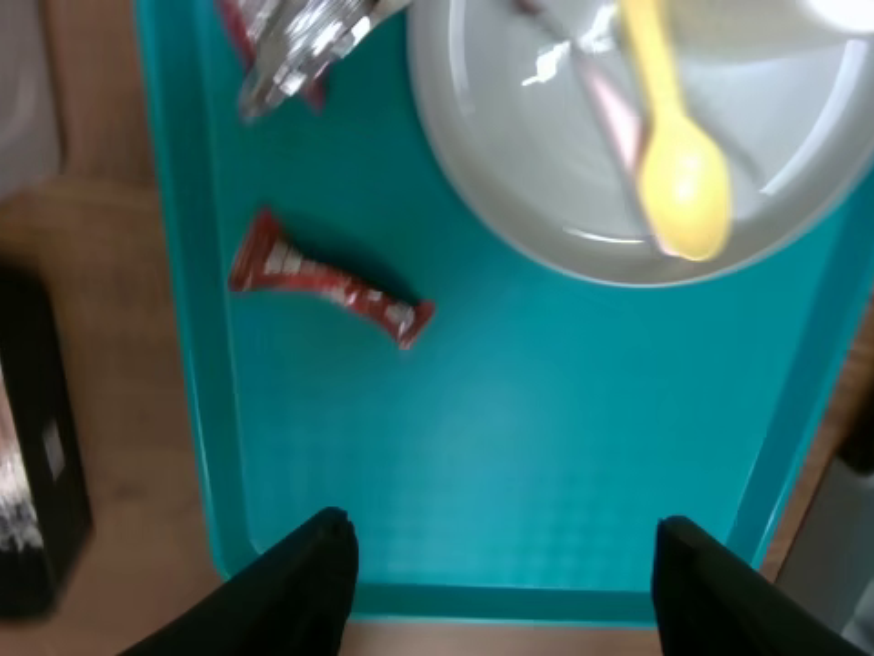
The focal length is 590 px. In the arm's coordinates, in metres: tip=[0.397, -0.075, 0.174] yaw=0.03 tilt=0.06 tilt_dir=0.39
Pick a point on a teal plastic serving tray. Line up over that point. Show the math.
Teal plastic serving tray: at (590, 409)
Going straight down, the gripper lands at: (484, 232)
Error right in the image ≈ 0.053 m
Error up in the image ≈ -0.093 m
Image right, in the arm's axes = (cos(yaw), sin(yaw)) = (cos(0.03), sin(0.03)) = (1.000, 0.030)
Image up, in the arm's axes = (-sin(yaw), cos(yaw)) = (-0.030, 1.000)
Move = error right × image right + error up × image up = 0.053 × (1.000, 0.030) + (-0.093) × (-0.030, 1.000) = (0.056, -0.091) m
Target = tip + move = (0.397, -0.075) + (0.056, -0.091) = (0.453, -0.166) m
Distance to move = √(0.056² + (-0.091)²) = 0.107 m
Already lined up (within 0.02 m)? 0.107 ≥ 0.02, so no
